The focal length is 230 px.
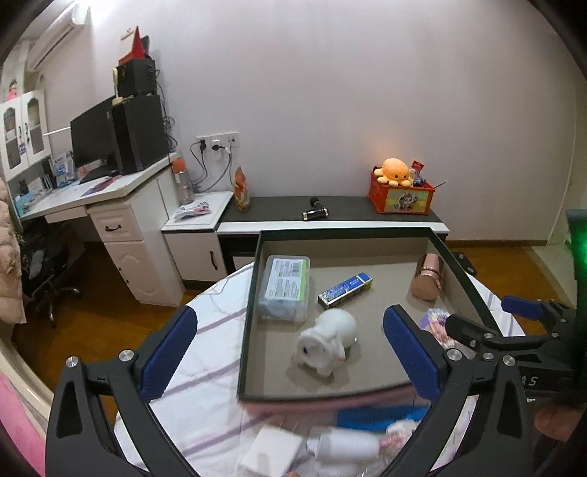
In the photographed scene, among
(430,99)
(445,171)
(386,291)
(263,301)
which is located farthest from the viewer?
(445,171)

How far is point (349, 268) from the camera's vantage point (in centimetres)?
33.7

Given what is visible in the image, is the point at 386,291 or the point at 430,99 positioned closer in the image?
the point at 386,291

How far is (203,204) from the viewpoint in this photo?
111.1 centimetres

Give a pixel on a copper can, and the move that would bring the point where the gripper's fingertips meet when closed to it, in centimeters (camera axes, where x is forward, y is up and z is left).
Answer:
[427, 277], offset (12.5, -1.2, -18.5)

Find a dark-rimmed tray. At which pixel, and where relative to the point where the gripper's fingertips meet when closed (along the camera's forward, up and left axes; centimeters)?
[345,232], offset (20.3, 4.9, -8.7)

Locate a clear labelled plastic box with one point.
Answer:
(284, 290)

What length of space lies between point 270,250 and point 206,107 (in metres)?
1.08

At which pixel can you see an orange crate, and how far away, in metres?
(402, 196), 1.050 metres

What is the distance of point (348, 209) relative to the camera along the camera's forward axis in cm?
115.0

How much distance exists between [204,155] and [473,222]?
1.99 metres

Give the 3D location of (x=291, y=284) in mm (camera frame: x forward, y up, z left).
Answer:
(273, -52, -4)

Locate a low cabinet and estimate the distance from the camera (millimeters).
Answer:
(330, 217), 1091 millimeters

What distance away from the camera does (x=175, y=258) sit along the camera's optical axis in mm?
1111

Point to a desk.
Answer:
[93,198]

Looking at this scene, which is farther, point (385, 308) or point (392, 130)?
point (392, 130)

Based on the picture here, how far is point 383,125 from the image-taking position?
1043 millimetres

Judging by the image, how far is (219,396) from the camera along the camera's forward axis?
0.19m

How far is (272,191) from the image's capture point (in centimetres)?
129.7

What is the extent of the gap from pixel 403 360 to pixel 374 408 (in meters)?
0.14

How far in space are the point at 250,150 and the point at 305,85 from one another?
46.6 centimetres

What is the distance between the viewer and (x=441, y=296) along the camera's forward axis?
0.895 ft

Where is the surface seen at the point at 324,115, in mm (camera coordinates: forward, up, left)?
(1039, 656, -192)
